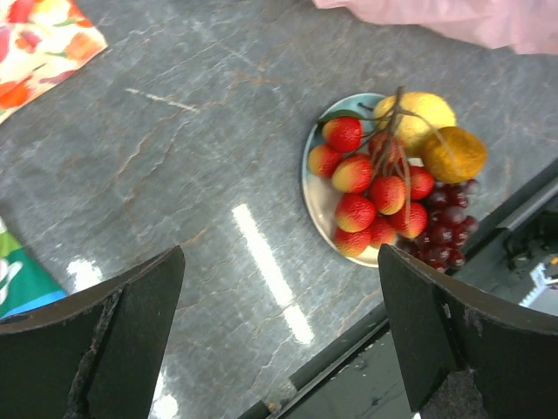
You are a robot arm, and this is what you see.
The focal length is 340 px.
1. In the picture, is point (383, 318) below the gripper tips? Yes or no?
Yes.
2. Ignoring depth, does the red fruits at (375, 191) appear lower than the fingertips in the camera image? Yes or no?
No.
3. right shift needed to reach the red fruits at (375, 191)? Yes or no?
yes
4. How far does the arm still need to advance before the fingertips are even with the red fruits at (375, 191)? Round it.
Moving straight along its axis, the tool tip reaches the level of the red fruits at (375, 191) after 6 inches.
